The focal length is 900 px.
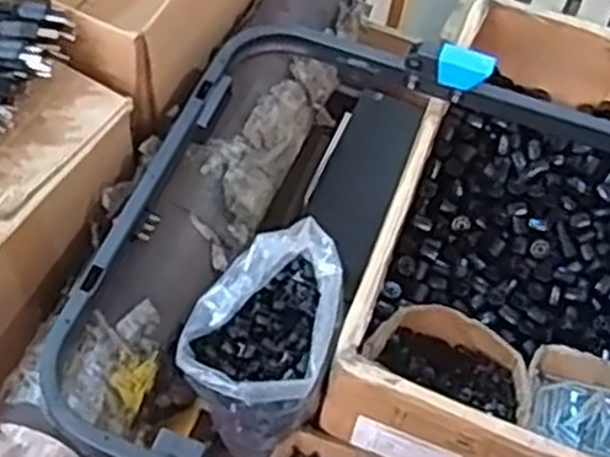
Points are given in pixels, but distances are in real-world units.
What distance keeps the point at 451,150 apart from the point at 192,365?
0.428 metres

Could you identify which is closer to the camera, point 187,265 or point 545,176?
point 187,265

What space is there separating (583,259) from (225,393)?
45.6 centimetres

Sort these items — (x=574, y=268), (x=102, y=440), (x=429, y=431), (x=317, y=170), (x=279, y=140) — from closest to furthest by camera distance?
(x=102, y=440), (x=429, y=431), (x=279, y=140), (x=574, y=268), (x=317, y=170)

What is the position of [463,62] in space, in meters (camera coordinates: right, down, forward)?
(0.157, -0.166, 0.891)

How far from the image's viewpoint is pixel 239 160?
88.4 centimetres

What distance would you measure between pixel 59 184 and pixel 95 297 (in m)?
0.109

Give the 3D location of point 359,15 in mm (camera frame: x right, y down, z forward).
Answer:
(64, -249, 1040)

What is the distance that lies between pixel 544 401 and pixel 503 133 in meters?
0.328

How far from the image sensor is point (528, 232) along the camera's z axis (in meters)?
1.023

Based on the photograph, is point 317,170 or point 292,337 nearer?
point 292,337

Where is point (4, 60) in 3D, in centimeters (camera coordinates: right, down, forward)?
(-26.8, -15.0, 78.5)

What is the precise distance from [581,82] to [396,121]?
231 mm

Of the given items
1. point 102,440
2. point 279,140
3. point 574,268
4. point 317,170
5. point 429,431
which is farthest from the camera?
point 317,170

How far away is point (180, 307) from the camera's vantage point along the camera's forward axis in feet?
2.677

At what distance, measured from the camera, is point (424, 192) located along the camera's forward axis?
103.1 cm

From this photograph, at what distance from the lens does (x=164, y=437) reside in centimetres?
69.4

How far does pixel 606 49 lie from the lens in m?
1.051

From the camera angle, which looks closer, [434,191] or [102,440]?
[102,440]

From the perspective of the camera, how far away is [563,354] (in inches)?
35.70

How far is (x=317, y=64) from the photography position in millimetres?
967

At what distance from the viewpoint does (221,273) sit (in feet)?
2.784

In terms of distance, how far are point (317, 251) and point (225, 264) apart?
0.295 ft
